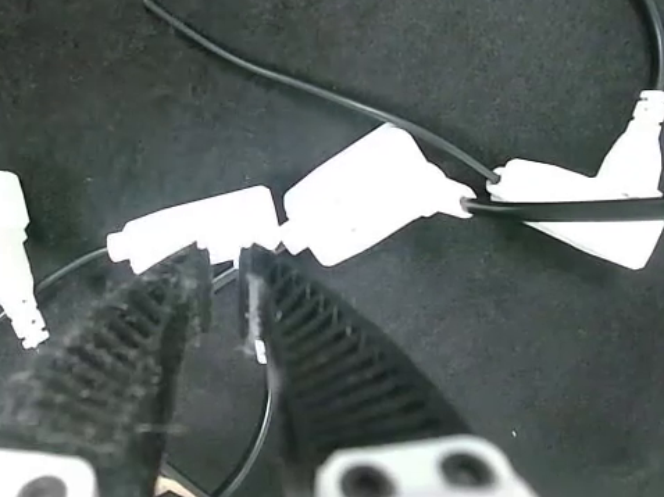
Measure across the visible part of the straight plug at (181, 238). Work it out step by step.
Actual span: about 5.9 cm
Opposite edges: (110, 256), (276, 215)
Span in pixels = sqrt((276 - 110)^2 + (256 - 215)^2) = 171 px
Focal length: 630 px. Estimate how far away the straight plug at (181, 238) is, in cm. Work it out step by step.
Depth = focal length * actual span / span in pixels = 630 * 5.9 / 171 = 21.7 cm
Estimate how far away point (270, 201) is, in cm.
21.6
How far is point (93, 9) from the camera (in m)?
0.21
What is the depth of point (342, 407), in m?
0.09
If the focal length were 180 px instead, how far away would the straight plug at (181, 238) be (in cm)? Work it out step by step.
Depth = focal length * actual span / span in pixels = 180 * 5.9 / 171 = 6.2 cm
